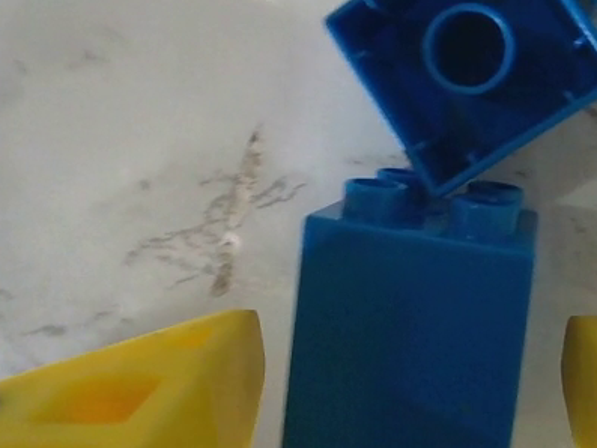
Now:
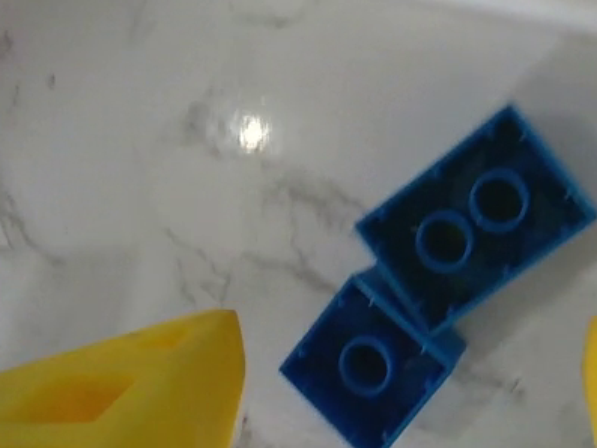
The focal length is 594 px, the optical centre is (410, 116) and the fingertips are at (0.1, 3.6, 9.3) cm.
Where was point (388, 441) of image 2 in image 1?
[476, 166]
